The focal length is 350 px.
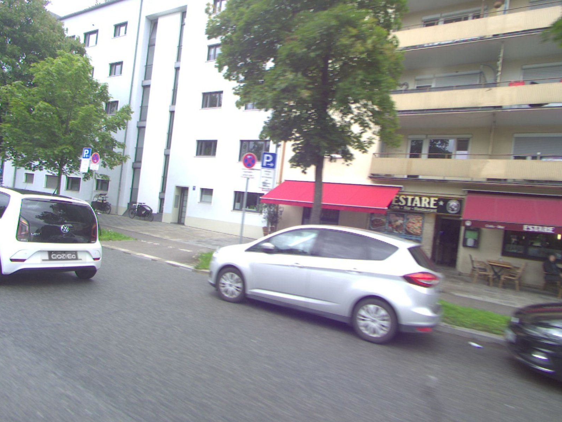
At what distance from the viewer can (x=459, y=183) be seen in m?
13.9

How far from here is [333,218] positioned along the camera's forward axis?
55.6ft

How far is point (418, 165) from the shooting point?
1468 centimetres

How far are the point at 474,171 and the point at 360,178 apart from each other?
4701 mm

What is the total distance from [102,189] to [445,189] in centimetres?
2395

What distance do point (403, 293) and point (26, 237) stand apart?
5515 millimetres

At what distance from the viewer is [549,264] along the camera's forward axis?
12.1 meters

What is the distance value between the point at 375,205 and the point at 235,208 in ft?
29.8

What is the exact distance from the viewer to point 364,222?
52.8 ft

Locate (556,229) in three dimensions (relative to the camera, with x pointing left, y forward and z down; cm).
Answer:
(-852, 1072, 55)

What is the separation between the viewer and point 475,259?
13743 millimetres

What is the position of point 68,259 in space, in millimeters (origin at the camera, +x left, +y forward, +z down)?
(3339, 5407, 725)

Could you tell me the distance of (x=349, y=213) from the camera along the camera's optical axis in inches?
649

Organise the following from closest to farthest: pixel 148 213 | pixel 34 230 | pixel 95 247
pixel 34 230, pixel 95 247, pixel 148 213

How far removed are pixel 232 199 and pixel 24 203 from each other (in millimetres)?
14929

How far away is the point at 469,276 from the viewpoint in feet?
45.0

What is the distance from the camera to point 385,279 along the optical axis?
506cm

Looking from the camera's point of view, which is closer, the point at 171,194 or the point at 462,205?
the point at 462,205

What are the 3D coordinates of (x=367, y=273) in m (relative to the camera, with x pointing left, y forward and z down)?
(-1.30, 5.17, 0.90)

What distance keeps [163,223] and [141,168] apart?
5.35 metres

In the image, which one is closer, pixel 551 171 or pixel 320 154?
pixel 320 154

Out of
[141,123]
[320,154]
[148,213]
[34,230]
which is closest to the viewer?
[34,230]

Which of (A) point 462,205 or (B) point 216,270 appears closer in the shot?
(B) point 216,270
